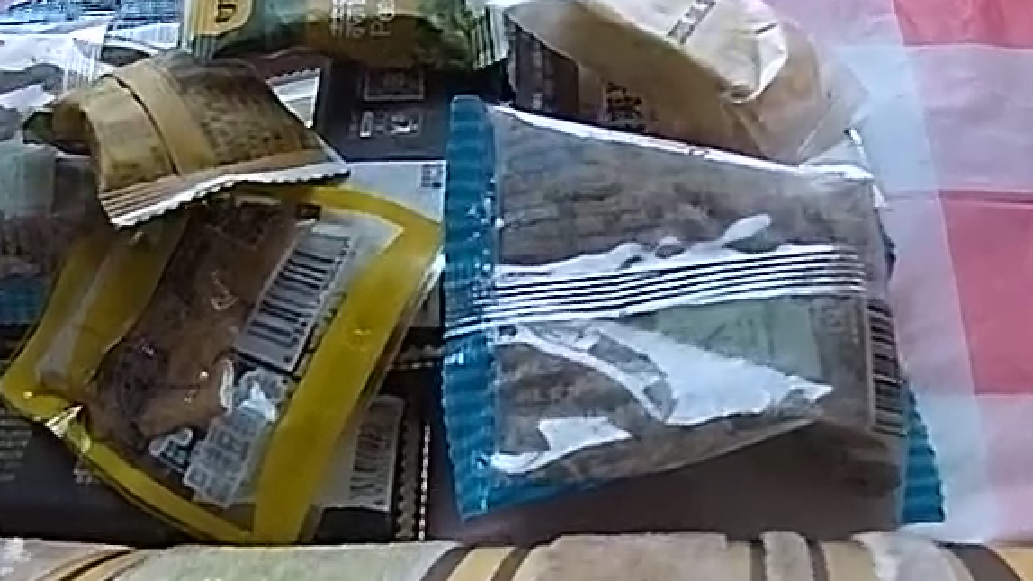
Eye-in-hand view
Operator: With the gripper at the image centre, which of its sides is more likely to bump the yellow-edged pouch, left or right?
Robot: Left
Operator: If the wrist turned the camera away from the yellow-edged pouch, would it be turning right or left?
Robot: Right
